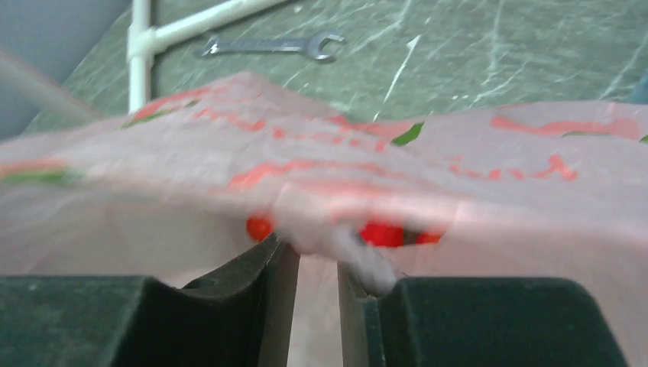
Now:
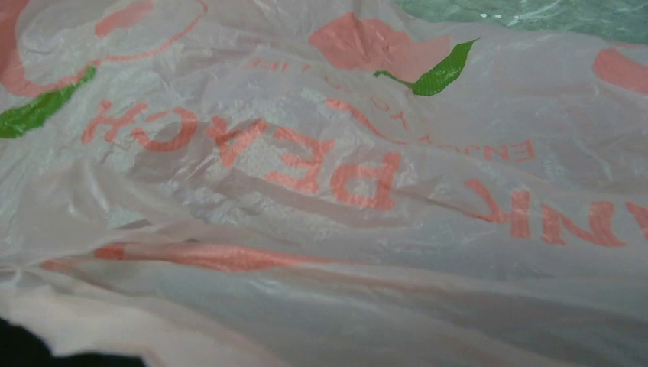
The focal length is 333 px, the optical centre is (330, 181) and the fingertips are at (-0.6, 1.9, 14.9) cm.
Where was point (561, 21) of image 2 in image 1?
[512, 94]
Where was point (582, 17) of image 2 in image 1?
[529, 88]
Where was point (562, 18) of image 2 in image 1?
[513, 92]
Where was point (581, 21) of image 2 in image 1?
[528, 92]
